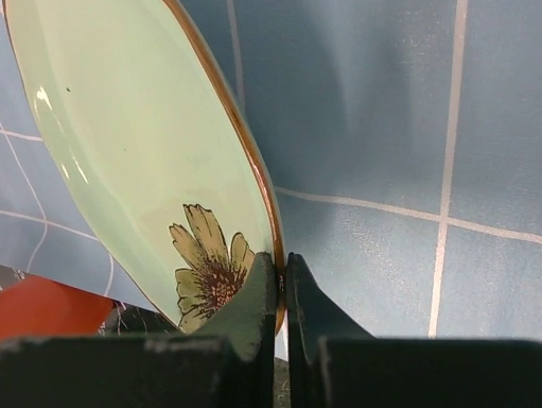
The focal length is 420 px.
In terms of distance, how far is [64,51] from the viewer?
0.190 m

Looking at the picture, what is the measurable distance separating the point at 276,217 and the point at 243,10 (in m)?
0.079

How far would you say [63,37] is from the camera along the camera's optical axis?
0.184 meters

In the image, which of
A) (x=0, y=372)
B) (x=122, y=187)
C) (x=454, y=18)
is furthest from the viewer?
(x=122, y=187)

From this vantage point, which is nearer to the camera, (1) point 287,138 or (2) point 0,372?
(2) point 0,372

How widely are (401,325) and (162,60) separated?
0.491ft

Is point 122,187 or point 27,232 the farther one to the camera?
point 27,232

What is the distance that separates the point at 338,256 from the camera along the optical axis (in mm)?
188

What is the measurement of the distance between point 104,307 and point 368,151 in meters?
0.302

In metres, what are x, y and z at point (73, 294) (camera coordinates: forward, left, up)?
(0.345, 0.162, -0.074)

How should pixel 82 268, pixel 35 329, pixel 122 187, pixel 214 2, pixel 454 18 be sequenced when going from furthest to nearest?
pixel 82 268
pixel 35 329
pixel 122 187
pixel 214 2
pixel 454 18

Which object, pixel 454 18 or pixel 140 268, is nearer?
pixel 454 18

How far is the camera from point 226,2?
15.6 cm

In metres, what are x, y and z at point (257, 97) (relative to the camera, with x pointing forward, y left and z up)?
(0.170, 0.005, 0.043)

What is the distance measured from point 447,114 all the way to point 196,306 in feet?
0.514

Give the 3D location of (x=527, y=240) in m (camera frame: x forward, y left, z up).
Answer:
(0.134, -0.086, -0.012)

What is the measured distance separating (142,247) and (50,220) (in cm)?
16.7

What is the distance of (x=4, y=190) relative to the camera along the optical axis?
389 mm

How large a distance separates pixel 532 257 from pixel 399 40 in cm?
8.5

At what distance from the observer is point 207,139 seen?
16.0 cm

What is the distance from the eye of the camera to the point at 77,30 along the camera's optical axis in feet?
0.572

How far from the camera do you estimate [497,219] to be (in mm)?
137

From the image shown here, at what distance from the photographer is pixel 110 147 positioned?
21.3 centimetres
